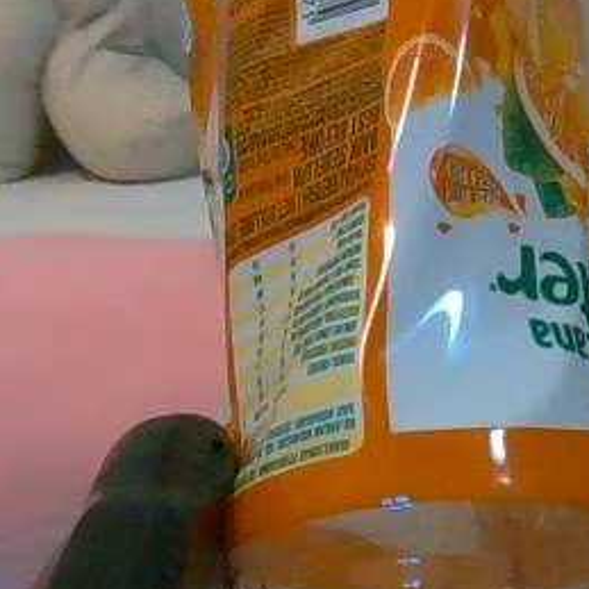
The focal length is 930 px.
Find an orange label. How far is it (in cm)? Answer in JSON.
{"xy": [390, 76], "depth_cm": 9.7}
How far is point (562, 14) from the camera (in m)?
0.110
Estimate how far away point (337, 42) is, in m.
0.101
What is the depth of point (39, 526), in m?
0.302
